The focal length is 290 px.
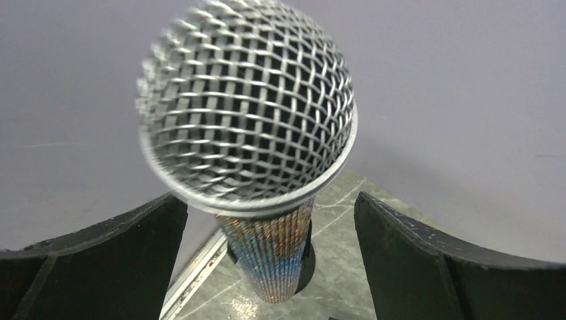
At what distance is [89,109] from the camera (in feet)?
0.622

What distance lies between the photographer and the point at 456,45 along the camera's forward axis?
10.70 inches

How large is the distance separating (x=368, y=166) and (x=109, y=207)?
0.390m

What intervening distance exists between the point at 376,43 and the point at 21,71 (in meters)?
0.310

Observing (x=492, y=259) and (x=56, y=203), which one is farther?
(x=56, y=203)

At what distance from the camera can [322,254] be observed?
1.504 feet

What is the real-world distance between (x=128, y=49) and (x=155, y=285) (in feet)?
0.512

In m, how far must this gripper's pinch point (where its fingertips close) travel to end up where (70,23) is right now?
0.143

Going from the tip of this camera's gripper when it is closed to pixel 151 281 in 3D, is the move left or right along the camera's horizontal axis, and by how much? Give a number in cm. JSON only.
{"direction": "left", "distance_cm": 4.3}

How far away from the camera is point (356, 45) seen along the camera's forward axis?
340 millimetres

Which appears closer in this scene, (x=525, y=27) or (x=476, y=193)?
(x=525, y=27)

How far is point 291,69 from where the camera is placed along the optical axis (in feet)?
0.197

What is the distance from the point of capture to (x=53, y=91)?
0.540ft

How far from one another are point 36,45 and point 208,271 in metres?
0.381

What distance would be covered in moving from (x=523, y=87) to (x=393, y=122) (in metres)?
0.150

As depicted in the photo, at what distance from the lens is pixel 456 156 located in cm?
36.6

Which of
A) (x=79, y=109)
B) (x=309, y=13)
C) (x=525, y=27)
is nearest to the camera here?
(x=79, y=109)

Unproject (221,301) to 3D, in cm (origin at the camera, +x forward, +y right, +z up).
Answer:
(42.6, -9.1, -20.8)

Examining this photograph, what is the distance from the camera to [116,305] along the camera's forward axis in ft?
0.278

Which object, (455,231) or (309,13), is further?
(455,231)

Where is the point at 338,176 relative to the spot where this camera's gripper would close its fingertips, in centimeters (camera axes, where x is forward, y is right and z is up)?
(37.4, 10.7, -0.9)

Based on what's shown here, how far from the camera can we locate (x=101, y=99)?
193mm

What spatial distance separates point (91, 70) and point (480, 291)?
8.45 inches

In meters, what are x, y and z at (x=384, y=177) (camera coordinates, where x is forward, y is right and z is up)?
(0.491, 0.175, -0.027)

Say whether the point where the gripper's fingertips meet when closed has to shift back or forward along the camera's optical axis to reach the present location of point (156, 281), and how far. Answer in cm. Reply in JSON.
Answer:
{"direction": "back", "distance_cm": 3.8}

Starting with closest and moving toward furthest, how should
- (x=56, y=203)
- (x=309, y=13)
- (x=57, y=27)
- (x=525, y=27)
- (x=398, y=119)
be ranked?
(x=57, y=27) < (x=56, y=203) < (x=525, y=27) < (x=309, y=13) < (x=398, y=119)

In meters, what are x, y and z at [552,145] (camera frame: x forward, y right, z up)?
(0.282, 0.267, 0.016)
